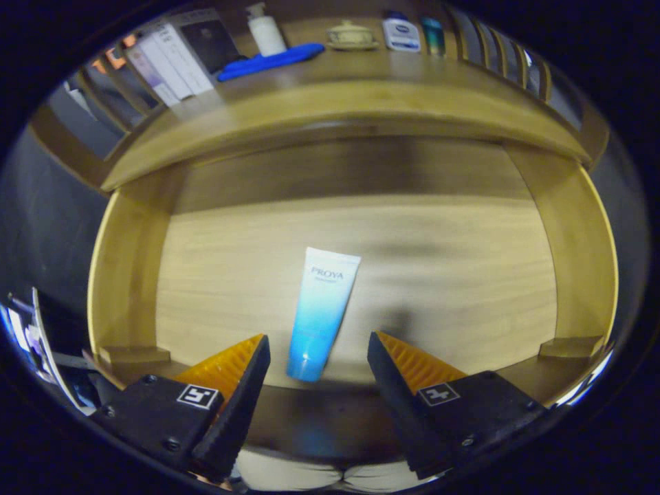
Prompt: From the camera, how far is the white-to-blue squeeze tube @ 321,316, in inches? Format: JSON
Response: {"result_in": 7.6}

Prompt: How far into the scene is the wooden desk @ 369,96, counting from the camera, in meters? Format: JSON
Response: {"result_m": 0.117}

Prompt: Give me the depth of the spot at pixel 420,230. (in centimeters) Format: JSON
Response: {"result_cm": 21.0}

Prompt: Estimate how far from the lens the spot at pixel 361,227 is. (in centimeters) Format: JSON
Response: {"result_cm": 22.0}

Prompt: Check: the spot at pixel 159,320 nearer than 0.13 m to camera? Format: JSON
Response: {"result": false}

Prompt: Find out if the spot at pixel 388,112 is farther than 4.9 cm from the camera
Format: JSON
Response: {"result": true}

